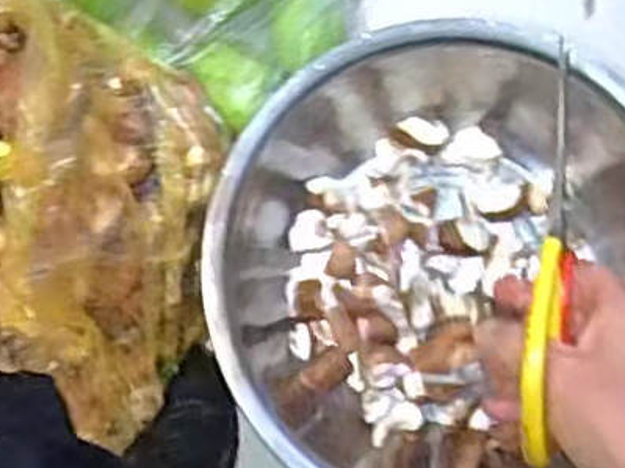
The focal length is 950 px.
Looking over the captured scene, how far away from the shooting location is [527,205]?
2.628ft

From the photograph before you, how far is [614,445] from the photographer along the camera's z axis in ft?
1.298

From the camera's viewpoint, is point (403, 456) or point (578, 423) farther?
point (403, 456)

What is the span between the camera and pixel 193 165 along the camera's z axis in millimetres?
704

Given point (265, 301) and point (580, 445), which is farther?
point (265, 301)

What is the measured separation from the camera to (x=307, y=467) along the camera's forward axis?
0.675 meters

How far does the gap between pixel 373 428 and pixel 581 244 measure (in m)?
0.226

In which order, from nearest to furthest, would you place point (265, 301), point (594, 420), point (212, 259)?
point (594, 420) < point (212, 259) < point (265, 301)

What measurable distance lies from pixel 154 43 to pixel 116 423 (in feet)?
0.992

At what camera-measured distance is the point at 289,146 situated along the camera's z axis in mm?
818

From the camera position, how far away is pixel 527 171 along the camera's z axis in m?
0.793

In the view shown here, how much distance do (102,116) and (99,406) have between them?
0.210 metres

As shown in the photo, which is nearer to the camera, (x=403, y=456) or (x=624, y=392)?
(x=624, y=392)

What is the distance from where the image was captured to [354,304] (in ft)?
2.505

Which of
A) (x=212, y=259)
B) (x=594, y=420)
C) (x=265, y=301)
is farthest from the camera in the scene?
(x=265, y=301)

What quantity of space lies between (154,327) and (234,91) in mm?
196

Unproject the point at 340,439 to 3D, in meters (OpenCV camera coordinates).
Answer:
(0.021, 0.158, 0.755)

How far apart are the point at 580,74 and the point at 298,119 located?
0.772 ft

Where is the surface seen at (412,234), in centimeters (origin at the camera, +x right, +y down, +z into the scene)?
(8.3, -0.1, 79.5)

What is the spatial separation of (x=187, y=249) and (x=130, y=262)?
0.044 metres

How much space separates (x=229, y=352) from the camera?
2.230 feet

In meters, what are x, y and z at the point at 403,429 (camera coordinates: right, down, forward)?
(0.071, 0.153, 0.766)

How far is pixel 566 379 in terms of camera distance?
16.28 inches
